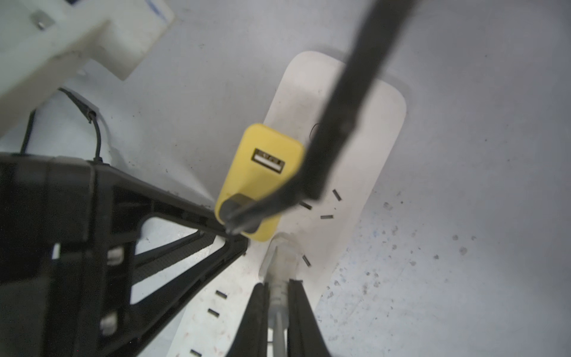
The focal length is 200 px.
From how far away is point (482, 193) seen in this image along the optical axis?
13.9 centimetres

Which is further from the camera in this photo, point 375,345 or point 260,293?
point 375,345

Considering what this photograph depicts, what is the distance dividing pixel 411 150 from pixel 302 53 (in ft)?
0.330

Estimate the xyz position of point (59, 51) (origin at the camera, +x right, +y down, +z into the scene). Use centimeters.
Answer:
(-6.8, -3.7, 6.2)

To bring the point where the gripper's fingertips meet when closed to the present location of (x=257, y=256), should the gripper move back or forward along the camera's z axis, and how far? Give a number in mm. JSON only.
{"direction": "forward", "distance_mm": 54}

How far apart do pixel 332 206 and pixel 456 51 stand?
129 millimetres

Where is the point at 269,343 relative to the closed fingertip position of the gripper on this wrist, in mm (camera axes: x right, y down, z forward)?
(-6, 30, 10)

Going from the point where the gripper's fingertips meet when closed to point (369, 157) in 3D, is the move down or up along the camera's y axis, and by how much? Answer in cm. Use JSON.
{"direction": "up", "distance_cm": 6.5}

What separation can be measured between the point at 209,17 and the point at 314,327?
185mm

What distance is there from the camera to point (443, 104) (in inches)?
5.43

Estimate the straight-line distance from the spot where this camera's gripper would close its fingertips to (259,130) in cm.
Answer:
7.5

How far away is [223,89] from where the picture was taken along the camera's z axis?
0.482 ft

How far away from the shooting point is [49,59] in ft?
0.198

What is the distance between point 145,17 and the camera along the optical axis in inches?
2.94

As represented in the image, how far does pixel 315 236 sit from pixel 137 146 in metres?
0.150

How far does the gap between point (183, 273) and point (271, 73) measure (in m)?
0.129

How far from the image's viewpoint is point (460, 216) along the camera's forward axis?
141mm

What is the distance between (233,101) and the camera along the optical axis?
14.7cm

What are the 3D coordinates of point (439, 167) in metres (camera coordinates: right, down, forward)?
(0.112, -0.007, 0.140)

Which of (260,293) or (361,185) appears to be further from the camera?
(361,185)

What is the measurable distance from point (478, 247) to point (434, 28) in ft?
0.478

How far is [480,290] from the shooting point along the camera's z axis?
0.467 ft

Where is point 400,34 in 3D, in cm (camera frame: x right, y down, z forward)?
(8.3, -9.3, 13.8)

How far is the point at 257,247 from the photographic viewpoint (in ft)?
0.490

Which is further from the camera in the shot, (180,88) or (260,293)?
(180,88)
